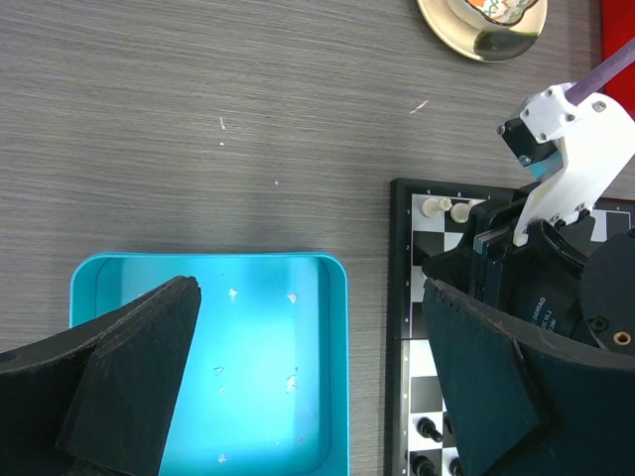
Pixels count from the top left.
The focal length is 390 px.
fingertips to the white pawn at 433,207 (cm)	23
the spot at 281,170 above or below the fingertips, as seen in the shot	above
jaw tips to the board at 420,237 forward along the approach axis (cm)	14
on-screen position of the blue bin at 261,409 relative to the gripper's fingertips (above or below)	below
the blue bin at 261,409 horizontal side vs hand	left
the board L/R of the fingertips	right
